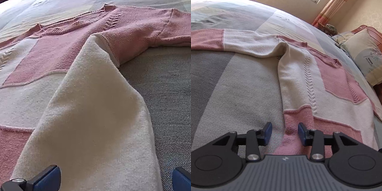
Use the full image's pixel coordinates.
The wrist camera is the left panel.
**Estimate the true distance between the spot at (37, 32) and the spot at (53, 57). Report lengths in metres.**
Straight line: 0.211 m.

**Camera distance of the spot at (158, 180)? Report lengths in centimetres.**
About 16.2 cm.

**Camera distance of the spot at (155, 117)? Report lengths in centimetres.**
Looks like 22.5 cm.

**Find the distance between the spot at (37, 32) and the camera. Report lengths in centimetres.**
Close to 55.2 cm.

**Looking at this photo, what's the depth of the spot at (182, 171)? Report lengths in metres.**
0.115 m, roughly.

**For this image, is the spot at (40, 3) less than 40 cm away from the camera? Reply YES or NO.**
NO

